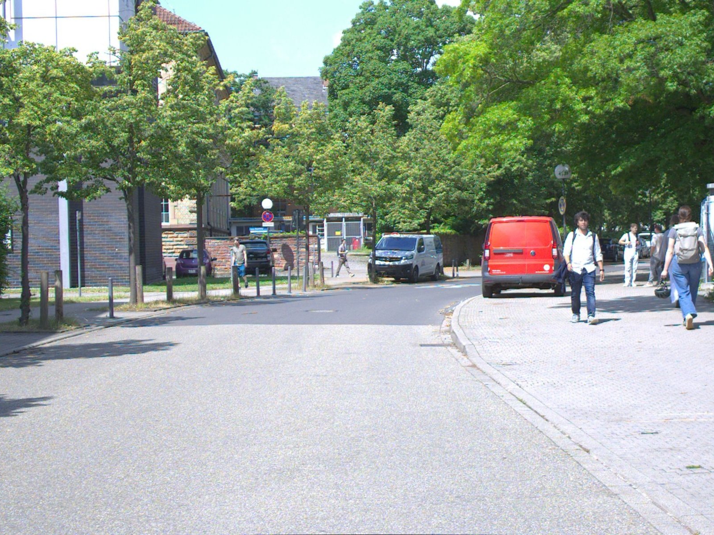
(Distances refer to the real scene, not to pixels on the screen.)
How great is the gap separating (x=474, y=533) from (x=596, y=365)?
32.0ft

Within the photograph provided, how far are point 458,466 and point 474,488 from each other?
0.82 meters

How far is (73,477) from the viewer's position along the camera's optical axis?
9.66 meters

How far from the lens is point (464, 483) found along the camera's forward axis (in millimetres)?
9529

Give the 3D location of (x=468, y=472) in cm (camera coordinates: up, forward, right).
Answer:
(-133, 998, 73)

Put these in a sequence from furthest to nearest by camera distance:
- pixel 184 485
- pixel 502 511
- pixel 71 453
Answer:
pixel 71 453 → pixel 184 485 → pixel 502 511

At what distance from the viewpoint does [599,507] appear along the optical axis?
8707 millimetres

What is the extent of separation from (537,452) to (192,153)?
24.1m

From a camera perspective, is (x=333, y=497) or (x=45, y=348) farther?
(x=45, y=348)

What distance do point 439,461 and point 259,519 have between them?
233 centimetres

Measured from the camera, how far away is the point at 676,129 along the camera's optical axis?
4547 centimetres

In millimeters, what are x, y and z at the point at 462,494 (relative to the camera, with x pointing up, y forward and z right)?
(-1339, 9079, 625)

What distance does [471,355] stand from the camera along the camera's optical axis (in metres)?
19.6

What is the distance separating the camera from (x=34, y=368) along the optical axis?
1910cm

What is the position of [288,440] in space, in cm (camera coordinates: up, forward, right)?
(-128, 1140, -51)

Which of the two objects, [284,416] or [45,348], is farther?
[45,348]

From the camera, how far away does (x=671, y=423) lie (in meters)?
12.1

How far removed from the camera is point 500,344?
66.1 feet

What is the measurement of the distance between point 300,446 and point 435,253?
50.1m

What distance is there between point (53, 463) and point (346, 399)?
447 centimetres

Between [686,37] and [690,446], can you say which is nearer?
[690,446]

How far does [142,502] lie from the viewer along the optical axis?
8791 millimetres

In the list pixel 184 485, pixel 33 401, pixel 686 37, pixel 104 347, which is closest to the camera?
pixel 184 485
